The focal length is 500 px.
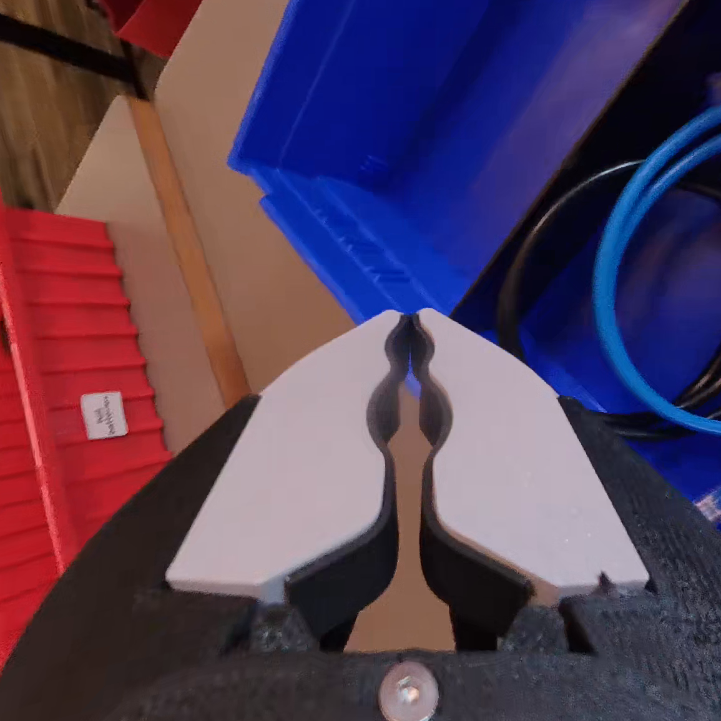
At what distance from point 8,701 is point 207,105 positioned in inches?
19.01

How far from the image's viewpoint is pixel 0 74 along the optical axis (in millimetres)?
3193

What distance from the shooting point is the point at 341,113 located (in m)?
0.27

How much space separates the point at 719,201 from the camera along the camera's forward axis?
0.18m

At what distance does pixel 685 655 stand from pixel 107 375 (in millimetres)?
500

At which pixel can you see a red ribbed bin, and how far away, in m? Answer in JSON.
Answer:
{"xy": [59, 336], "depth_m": 0.464}

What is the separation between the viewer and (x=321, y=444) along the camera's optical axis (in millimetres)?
86

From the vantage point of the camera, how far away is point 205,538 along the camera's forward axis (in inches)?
2.85

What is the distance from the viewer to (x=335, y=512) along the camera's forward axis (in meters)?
0.07

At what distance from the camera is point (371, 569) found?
73mm

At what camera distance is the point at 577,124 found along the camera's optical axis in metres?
0.24

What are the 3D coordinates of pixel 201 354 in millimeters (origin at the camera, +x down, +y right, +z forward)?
(-6, -130, 443)

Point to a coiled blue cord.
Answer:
[610,270]

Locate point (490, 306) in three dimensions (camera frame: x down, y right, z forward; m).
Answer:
(-0.025, 0.060, 0.221)
